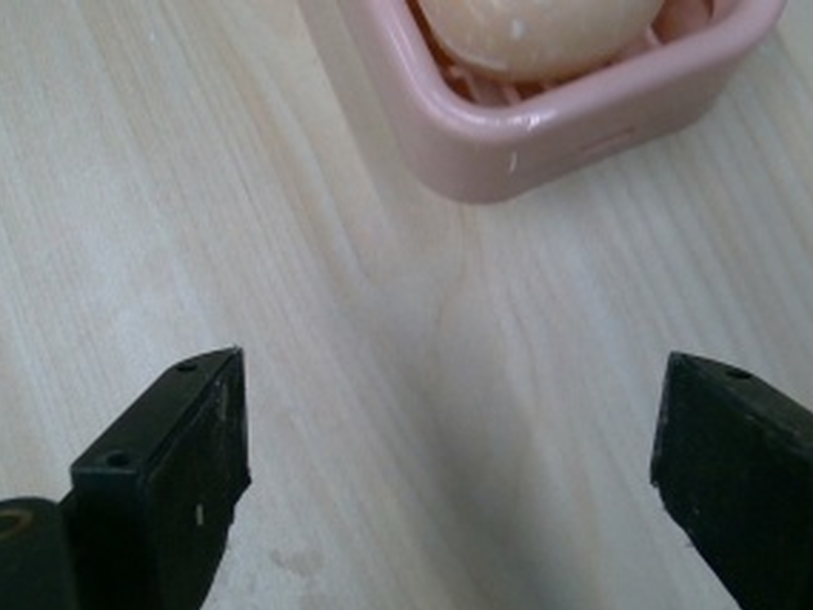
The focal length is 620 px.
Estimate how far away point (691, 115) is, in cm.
14.8
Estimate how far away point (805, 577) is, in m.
0.067
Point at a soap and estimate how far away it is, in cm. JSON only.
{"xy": [534, 32], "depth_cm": 12.0}
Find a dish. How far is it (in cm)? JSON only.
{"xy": [529, 135], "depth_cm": 12.3}
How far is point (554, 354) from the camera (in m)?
0.152
